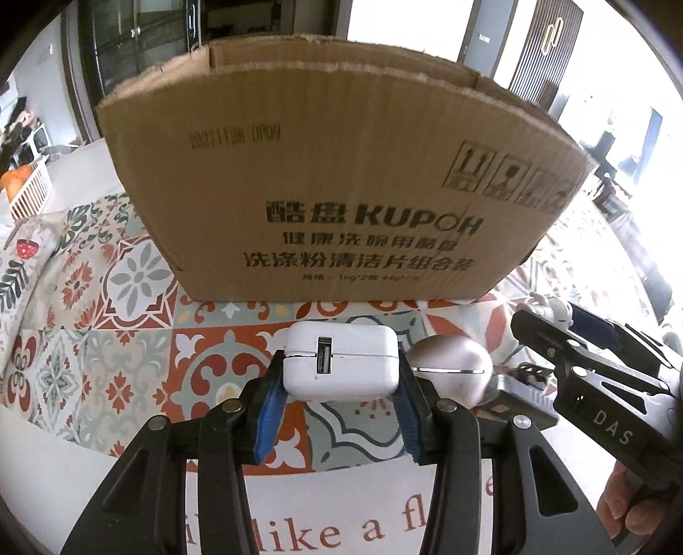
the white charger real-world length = 4.3 cm.
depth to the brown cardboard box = 8.6 cm.
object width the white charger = 2.9 cm.
